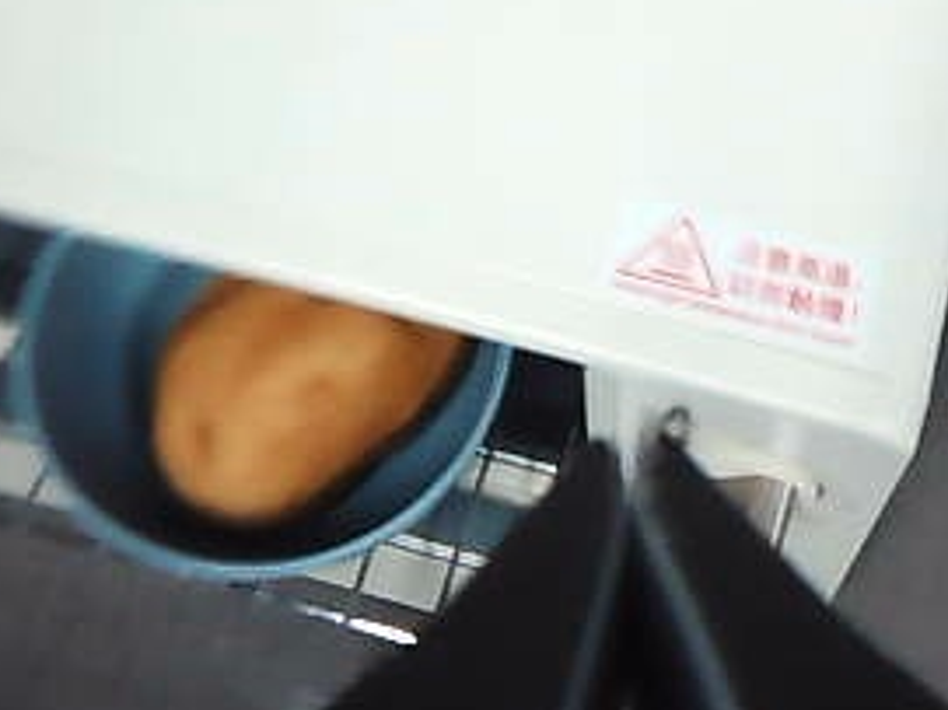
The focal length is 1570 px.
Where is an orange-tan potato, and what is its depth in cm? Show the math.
Position in the image: (295, 400)
Edges: (156, 381), (393, 442)
Apparent size = sqrt((393 - 156)**2 + (442 - 381)**2) = 245 px
Actual size ~ 6.1 cm
Distance = focal length * actual size / apparent size = 1570 * 6.1 / 245 = 39.1 cm
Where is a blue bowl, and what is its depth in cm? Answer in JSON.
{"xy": [75, 386], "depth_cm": 38.9}
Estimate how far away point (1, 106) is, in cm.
32.6
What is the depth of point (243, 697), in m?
0.48
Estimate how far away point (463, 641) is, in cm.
9.3
